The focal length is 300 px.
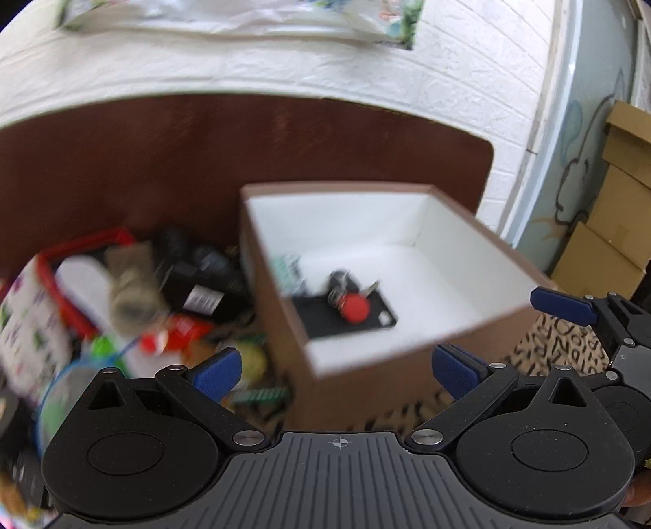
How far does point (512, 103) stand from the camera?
499mm

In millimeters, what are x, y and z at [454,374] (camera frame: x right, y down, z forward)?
(48, 40, 113)

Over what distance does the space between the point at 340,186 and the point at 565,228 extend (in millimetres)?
1047

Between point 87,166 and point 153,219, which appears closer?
point 87,166

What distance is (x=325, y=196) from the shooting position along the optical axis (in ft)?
1.30

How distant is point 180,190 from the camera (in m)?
0.32

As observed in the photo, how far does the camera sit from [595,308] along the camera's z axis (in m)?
0.15

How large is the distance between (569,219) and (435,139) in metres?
0.90

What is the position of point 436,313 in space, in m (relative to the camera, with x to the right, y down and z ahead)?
(0.136, 0.052, 0.400)

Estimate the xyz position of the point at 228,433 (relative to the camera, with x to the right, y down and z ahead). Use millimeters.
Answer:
(-26, 37, 62)

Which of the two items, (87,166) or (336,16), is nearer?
(87,166)

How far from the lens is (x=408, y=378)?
22.5 cm

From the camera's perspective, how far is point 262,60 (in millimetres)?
291

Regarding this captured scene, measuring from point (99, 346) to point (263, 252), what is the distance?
0.552ft

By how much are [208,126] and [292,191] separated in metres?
0.14

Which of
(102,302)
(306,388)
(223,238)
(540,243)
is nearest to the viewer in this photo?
(306,388)

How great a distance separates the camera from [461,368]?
107mm

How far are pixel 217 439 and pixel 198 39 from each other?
379 millimetres

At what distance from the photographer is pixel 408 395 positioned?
25.8cm

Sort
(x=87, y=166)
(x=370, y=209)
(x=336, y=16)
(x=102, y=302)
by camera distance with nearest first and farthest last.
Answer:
(x=102, y=302)
(x=87, y=166)
(x=336, y=16)
(x=370, y=209)

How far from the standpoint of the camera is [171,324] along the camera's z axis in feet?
0.85

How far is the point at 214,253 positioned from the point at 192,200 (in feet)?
0.23

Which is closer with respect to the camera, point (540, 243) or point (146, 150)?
point (146, 150)
